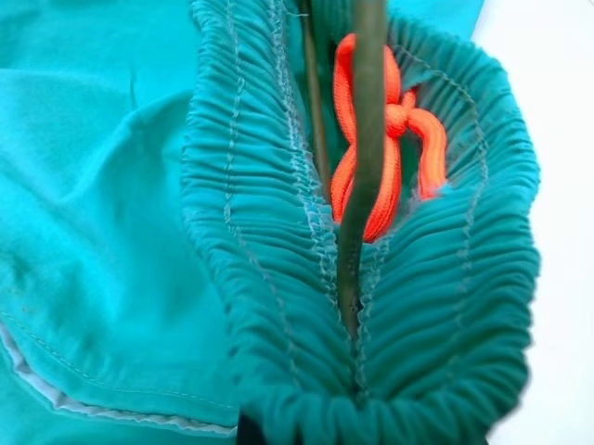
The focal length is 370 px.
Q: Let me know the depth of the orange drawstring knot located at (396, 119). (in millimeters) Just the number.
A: 100
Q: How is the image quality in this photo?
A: The photo is brightly lit but somewhat soft, with blur in the nearest parts.
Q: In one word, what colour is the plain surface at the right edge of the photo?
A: White
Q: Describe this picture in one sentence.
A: A close-up of a teal garment with a gathered elastic waistband and a knotted bright orange cord inside it, with a dark, thin strip running across the front.
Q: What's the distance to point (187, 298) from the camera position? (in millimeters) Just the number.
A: 124
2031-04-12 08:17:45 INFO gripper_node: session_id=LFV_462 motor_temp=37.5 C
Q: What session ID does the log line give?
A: The session ID is LFV_462.
